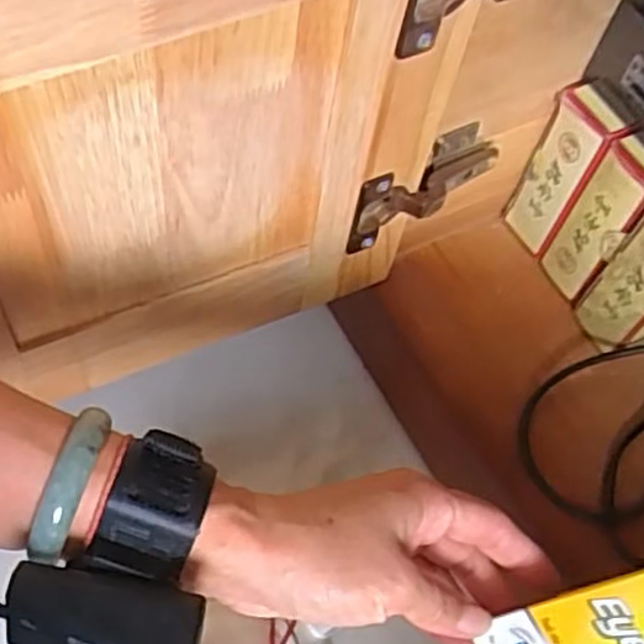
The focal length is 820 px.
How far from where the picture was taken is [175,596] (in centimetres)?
27.1

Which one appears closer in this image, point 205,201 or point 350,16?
point 350,16

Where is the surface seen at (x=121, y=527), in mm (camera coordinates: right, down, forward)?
(-73, 74, 284)

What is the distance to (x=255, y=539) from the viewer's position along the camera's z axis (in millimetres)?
293

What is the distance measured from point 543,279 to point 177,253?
0.848 ft

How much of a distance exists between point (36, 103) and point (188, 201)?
0.10 m

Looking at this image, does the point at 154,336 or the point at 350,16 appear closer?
the point at 350,16

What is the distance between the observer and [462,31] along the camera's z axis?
1.320 ft

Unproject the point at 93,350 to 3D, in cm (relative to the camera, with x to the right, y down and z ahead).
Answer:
(-13.1, 1.6, 45.9)

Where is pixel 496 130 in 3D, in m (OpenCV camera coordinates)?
(0.097, -0.107, 0.515)

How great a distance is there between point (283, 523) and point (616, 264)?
0.989 feet

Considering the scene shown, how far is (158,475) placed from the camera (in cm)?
28.6

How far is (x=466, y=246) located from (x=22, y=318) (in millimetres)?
305

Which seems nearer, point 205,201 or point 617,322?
point 205,201

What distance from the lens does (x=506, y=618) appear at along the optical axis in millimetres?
336

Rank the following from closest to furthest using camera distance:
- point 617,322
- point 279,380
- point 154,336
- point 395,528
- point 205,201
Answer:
point 395,528 → point 205,201 → point 154,336 → point 617,322 → point 279,380

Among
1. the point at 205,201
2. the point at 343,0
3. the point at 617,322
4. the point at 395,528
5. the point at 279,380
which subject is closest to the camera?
the point at 395,528

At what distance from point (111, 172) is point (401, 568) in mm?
209

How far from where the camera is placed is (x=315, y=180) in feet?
1.45

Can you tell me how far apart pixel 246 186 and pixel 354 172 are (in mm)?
62

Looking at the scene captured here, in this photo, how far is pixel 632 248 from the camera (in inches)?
19.78

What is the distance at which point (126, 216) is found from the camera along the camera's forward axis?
39.0 cm

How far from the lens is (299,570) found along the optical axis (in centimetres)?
29.2
